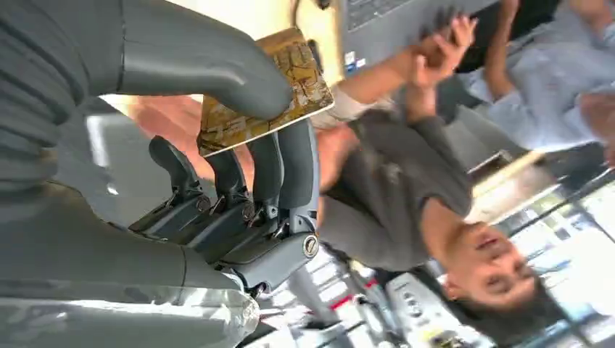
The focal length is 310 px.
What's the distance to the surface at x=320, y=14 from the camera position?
From the lens, the surface at x=320, y=14 is about 0.45 m away.

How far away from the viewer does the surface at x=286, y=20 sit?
The camera sees the surface at x=286, y=20 at a depth of 0.44 m.

